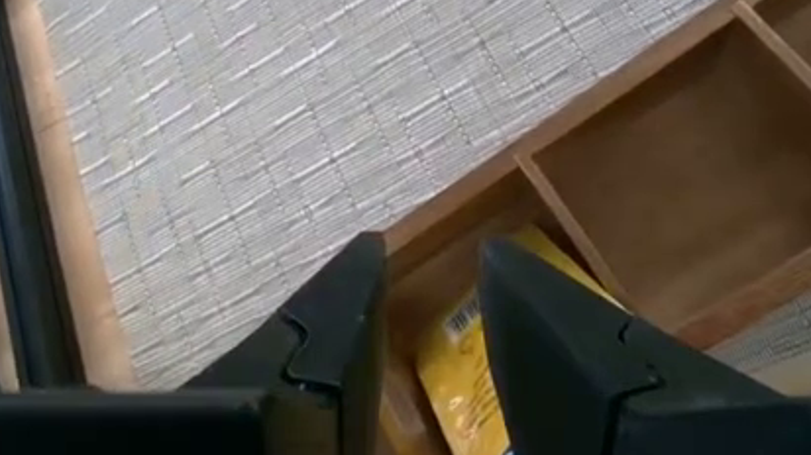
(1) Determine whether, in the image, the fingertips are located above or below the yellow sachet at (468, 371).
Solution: above
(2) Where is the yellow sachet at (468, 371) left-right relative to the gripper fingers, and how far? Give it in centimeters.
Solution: 1.6 to the right
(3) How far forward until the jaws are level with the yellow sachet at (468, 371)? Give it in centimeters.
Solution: 7.0
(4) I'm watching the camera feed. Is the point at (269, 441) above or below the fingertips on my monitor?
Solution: below
